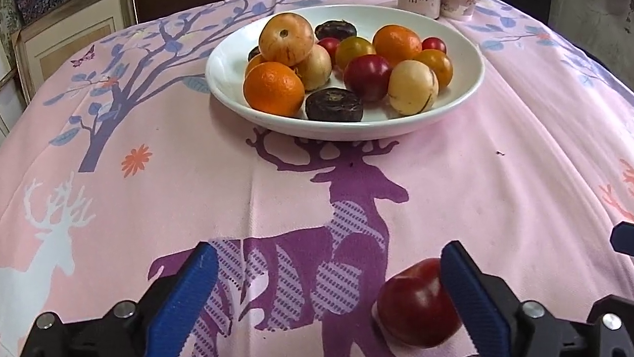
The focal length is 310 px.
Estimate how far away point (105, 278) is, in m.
0.150
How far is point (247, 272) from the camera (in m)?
0.157
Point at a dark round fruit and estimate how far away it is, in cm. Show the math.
Position in the image: (334, 104)
Opposite edges: (304, 103), (362, 105)
Span in pixels = √((362 − 304)² + (105 − 103)²) = 58 px
Actual span ≈ 4.0 cm
Depth = focal length × actual span ÷ span in pixels = 310 × 4.0 ÷ 58 = 21.4 cm
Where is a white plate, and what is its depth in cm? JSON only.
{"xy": [233, 67], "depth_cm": 28.2}
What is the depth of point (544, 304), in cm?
13.0
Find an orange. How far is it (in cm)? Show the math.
Position in the image: (274, 87)
Opposite edges: (244, 78), (304, 98)
Span in pixels = √((304 − 244)² + (98 − 78)²) = 63 px
Actual span ≈ 4.4 cm
Depth = focal length × actual span ÷ span in pixels = 310 × 4.4 ÷ 63 = 21.7 cm
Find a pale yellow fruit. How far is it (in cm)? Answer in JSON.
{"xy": [412, 85], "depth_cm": 20.7}
